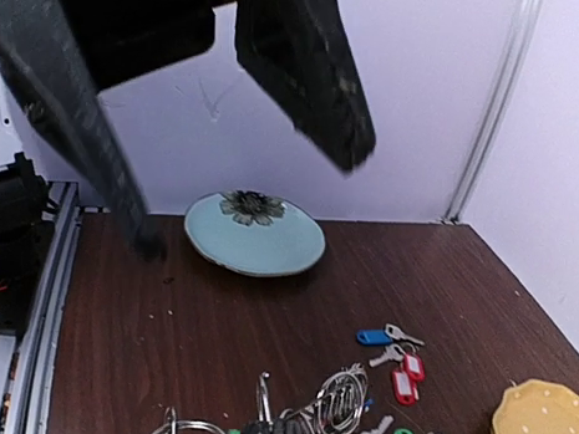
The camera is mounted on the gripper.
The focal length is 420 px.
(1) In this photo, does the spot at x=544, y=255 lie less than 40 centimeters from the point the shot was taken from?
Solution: no
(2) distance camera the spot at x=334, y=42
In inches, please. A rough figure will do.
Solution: About 4 inches.
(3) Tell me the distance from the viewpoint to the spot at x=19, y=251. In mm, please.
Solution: The spot at x=19, y=251 sits about 398 millimeters away.
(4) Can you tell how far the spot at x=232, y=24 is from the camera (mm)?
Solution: About 548 millimeters.
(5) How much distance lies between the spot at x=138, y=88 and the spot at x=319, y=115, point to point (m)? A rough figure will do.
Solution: It's about 0.53 meters.
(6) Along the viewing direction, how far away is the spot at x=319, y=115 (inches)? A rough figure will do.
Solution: That's 4 inches.
